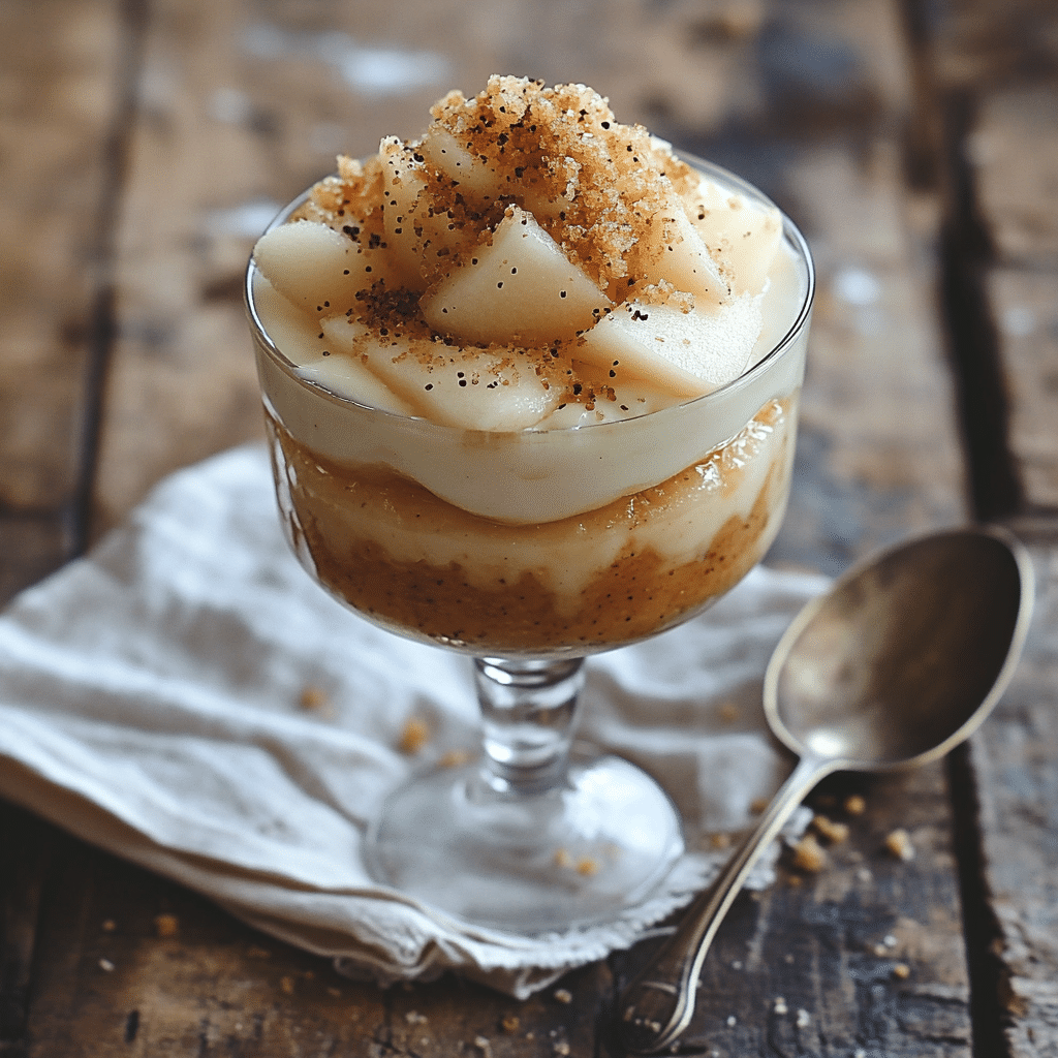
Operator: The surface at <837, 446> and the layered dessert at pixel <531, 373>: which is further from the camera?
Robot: surface at <837, 446>
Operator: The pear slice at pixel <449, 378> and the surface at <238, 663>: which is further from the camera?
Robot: surface at <238, 663>
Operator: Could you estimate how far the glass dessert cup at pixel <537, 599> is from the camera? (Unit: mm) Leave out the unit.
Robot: 345
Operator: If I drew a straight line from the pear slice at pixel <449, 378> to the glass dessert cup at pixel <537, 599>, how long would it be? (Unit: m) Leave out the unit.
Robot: 0.042
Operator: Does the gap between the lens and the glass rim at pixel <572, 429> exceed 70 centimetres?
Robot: no
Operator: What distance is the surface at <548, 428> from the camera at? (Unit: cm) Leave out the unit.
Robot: 32.3
